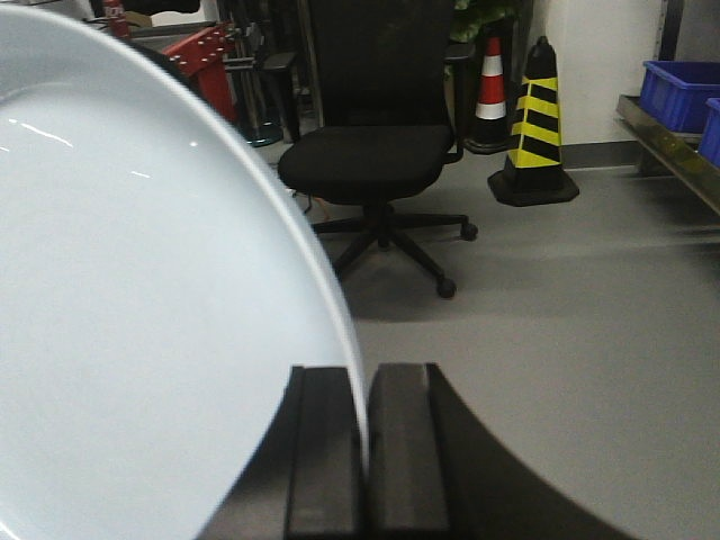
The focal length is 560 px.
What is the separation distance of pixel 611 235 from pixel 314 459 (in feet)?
7.078

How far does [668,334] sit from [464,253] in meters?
0.678

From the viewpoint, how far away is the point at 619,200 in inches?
88.02

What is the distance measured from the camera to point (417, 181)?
4.926ft

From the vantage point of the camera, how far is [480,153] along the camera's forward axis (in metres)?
2.627

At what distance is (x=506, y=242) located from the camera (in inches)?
79.80

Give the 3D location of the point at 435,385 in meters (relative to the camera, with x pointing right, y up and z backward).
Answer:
(0.014, -0.024, -0.102)

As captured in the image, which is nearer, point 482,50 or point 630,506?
point 630,506

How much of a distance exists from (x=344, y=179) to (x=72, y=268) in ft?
4.397

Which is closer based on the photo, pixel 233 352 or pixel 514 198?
pixel 233 352

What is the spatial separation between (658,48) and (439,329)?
1352 millimetres

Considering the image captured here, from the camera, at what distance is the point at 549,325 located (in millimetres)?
1637

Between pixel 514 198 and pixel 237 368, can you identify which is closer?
pixel 237 368

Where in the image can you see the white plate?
(147, 316)

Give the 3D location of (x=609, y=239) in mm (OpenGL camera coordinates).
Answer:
(905, 49, -2009)

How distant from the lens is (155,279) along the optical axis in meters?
0.147

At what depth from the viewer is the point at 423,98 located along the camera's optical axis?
5.590 feet

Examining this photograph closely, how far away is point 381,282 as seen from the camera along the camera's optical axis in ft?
6.077
